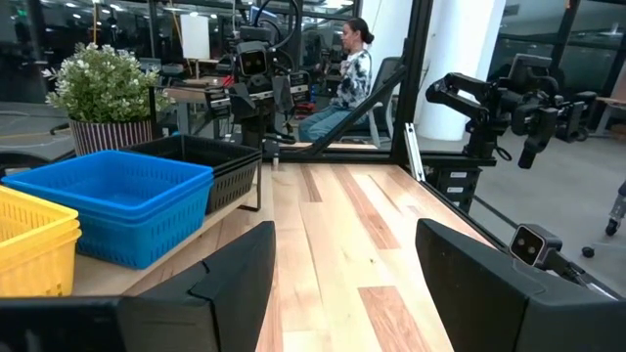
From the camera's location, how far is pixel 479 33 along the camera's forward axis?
14.433ft

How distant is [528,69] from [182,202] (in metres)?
0.777

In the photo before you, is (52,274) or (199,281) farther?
(52,274)

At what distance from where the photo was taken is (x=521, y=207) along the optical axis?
9.453 ft

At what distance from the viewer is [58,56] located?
12.291 ft

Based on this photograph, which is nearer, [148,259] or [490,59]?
[148,259]

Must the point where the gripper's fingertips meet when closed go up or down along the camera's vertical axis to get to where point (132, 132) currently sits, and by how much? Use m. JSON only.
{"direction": "up", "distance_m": 0.099}

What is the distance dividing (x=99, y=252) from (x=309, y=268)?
22.2 centimetres

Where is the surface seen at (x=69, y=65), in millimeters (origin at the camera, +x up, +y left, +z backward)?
(180, 387, -493)

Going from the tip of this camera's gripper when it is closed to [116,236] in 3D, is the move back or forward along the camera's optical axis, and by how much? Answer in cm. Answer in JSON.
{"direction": "forward", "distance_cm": 16.1}

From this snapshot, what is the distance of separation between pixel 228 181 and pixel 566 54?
5.889m

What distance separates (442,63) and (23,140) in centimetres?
509.9

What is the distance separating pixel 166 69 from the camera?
11.733 feet

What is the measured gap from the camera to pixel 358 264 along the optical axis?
0.408 meters

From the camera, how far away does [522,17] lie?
14.758 feet

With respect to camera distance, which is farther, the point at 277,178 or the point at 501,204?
the point at 501,204

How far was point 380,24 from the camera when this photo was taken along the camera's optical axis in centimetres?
455.3

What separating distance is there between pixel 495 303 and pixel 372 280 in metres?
0.330

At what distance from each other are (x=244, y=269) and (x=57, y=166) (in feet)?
1.165

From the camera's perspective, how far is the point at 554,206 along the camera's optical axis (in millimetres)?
2940

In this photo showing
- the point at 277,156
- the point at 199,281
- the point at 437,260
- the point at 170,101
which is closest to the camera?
the point at 199,281

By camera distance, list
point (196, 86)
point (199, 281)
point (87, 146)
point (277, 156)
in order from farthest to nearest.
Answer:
point (196, 86), point (277, 156), point (87, 146), point (199, 281)

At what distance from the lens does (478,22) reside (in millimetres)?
4351

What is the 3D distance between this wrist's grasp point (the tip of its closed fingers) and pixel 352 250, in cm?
33.9

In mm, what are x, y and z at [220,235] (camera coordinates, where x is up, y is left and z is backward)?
(-79, 134, -445)

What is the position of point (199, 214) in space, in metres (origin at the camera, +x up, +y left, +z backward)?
(-0.039, 0.130, -0.353)

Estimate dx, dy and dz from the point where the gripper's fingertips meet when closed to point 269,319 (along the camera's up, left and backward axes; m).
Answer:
(-0.119, 0.056, -0.202)
